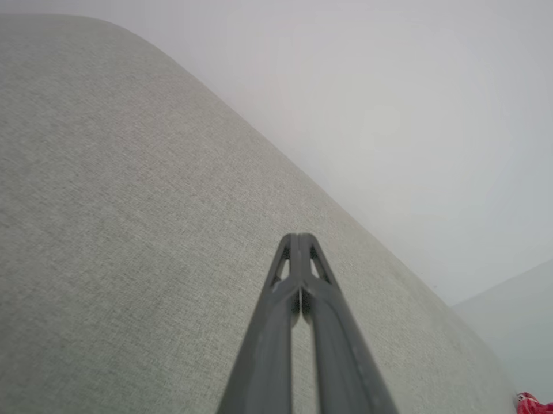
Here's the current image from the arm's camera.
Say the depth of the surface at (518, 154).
Approx. 52 cm.
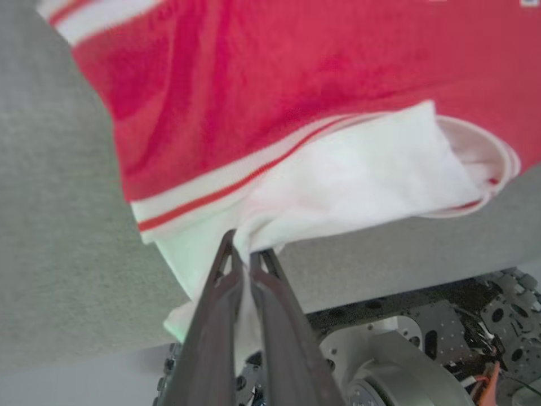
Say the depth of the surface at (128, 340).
Approx. 15 cm.
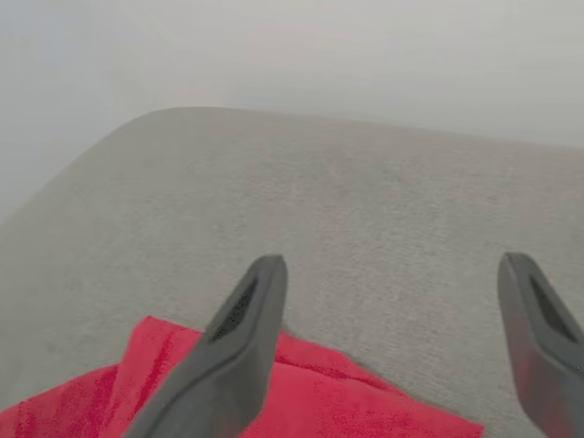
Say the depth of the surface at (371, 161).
Approx. 46 cm.
